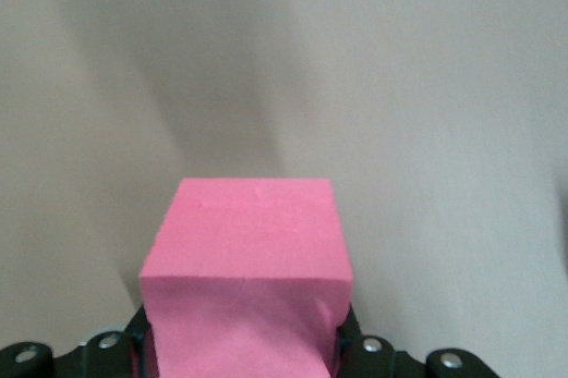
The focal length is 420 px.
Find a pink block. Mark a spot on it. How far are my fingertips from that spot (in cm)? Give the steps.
Where the fingertips would meet: pixel (250, 318), depth ≈ 16.4 cm
Pink block: pixel (245, 275), depth ≈ 11.5 cm
Forward = object depth − fingertip depth = 11.5 − 16.4 = -4.9 cm
Right of the fingertips ≈ 0.2 cm
Down from the fingertips ≈ -3.1 cm
Distance = √(forward² + right² + down²) = √((-4.9)² + 0.2² + (-3.1)²) = 5.8 cm
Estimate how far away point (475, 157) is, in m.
0.261
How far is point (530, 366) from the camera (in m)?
0.286
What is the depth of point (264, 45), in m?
0.266
